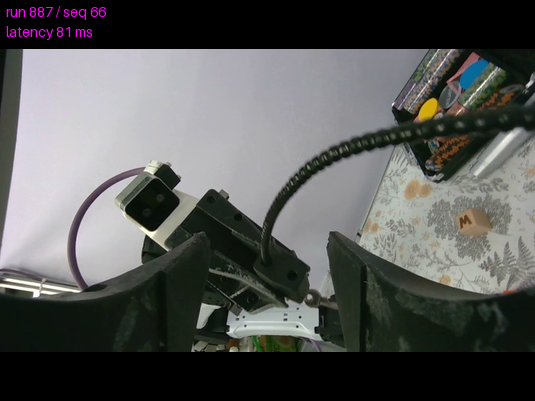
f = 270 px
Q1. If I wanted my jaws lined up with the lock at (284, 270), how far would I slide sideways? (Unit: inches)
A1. 0.4 inches right

